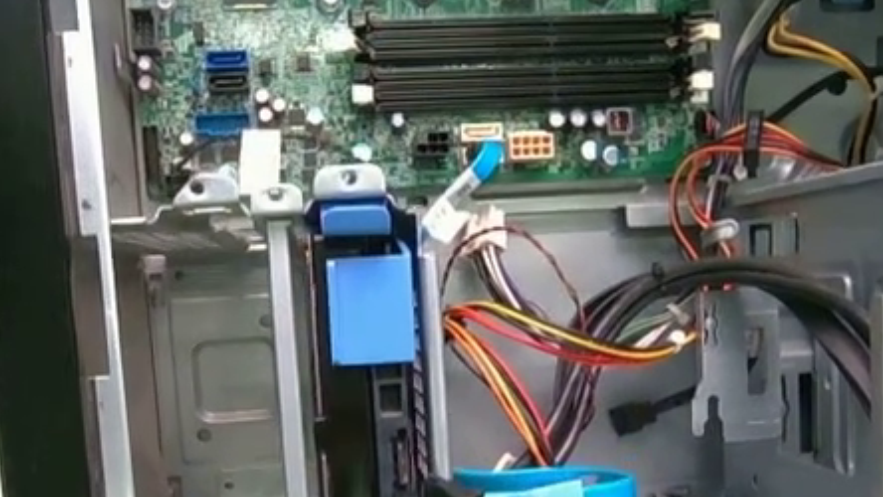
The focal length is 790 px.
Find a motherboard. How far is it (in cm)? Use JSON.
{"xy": [394, 14], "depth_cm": 32.5}
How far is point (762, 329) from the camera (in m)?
0.307
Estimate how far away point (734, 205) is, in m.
0.320
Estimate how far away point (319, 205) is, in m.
0.192
